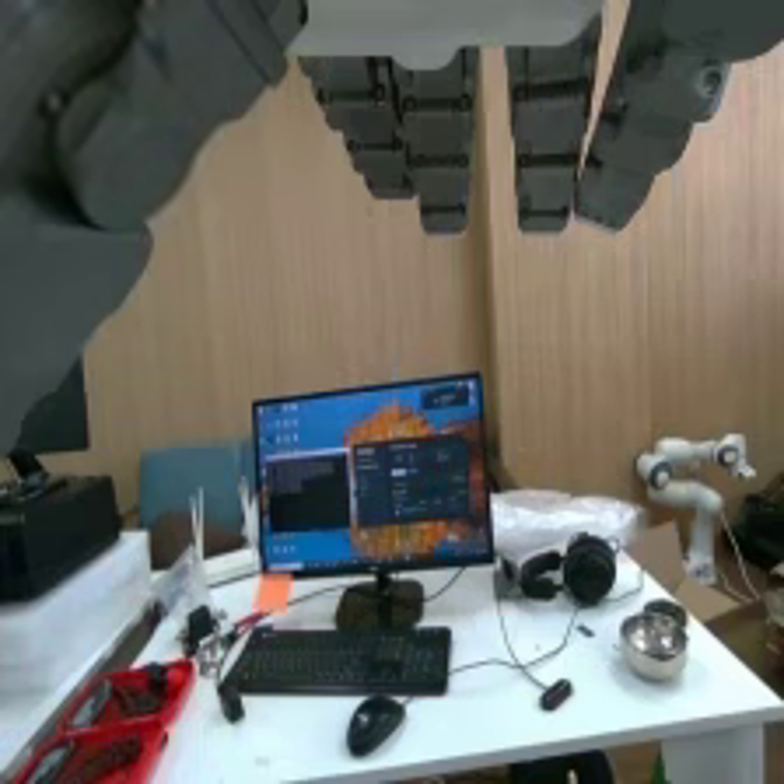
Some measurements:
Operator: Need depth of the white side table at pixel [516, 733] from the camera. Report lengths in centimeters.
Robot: 76.4 cm, roughly.
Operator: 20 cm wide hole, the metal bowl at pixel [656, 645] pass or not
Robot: yes
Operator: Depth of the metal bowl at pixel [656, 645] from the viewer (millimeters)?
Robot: The depth is 836 mm.
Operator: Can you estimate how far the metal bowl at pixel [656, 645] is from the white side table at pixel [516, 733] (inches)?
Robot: Just about 11.2 in.
